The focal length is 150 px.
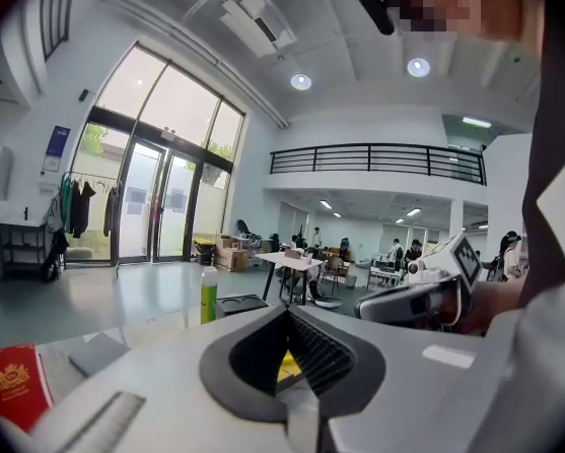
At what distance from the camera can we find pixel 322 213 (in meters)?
7.553

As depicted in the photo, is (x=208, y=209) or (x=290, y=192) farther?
(x=290, y=192)

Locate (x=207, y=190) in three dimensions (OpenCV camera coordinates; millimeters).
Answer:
(-1910, -922, 3642)

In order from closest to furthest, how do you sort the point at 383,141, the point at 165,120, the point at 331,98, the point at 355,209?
the point at 165,120, the point at 383,141, the point at 331,98, the point at 355,209

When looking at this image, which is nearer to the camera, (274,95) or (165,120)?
(165,120)

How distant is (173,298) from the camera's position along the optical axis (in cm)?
176.4

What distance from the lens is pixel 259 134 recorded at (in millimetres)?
4478

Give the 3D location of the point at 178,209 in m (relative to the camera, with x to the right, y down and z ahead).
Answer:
(-2.346, -0.384, 3.065)

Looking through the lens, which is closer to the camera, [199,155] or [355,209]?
[199,155]

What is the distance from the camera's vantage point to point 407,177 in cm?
296.6

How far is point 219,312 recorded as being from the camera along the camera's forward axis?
1.734 feet

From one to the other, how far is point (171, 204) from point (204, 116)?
236.2 cm

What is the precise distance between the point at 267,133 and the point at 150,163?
12.048ft

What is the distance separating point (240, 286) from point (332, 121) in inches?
201.68

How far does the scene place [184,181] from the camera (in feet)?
10.149

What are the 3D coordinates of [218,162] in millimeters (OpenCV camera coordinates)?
(-1681, -1699, 3712)

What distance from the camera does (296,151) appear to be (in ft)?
15.091

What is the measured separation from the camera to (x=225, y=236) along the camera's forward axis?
3.783 metres

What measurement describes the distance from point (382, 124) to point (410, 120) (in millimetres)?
799

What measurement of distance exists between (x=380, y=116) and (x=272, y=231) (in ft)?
16.837

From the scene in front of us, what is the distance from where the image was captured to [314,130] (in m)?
4.346

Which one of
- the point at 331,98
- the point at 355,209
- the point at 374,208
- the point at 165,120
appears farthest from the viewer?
the point at 355,209

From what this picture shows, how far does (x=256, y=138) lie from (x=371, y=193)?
384.7 cm
